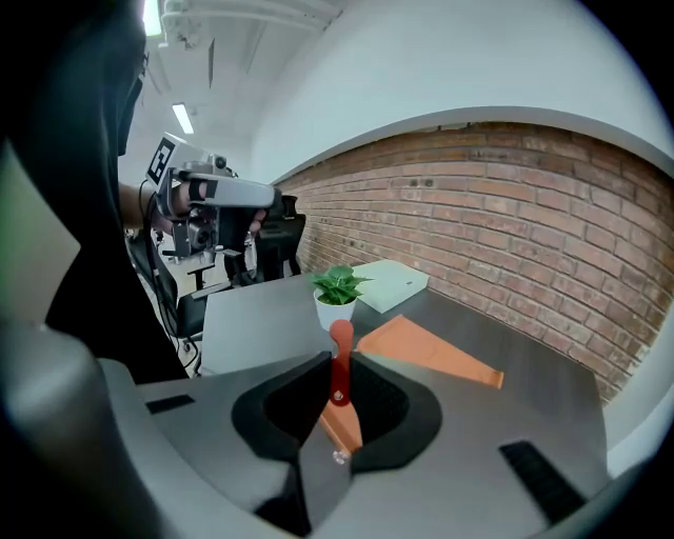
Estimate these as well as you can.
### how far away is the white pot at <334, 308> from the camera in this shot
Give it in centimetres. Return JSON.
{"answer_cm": 36.4}

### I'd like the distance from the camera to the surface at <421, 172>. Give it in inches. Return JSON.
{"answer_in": 23.0}

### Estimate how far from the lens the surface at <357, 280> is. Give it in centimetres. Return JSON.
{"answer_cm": 40.2}

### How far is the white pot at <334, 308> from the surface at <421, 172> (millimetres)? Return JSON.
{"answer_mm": 678}

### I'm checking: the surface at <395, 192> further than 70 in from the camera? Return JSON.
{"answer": false}

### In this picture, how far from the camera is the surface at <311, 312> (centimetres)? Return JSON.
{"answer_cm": 49.3}

